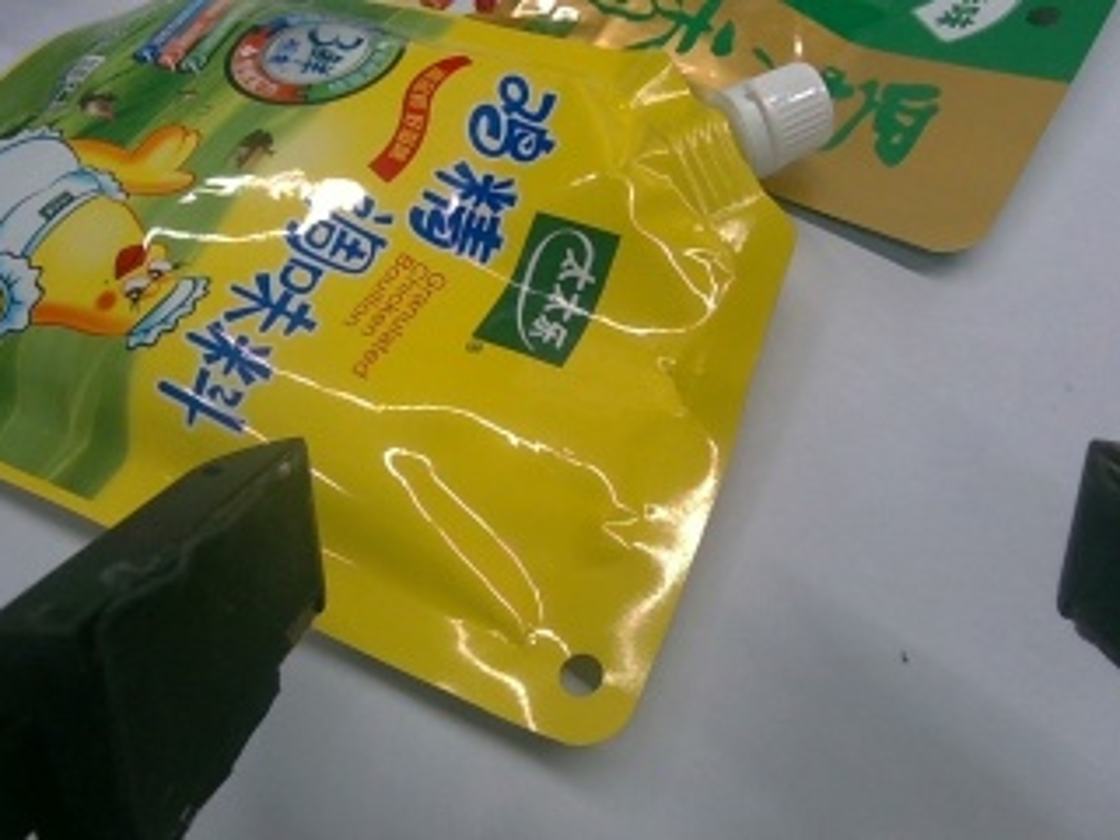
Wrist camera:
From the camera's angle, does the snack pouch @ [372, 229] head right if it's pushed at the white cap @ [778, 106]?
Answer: Yes
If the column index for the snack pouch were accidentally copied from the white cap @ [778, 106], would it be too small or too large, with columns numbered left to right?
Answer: Too large
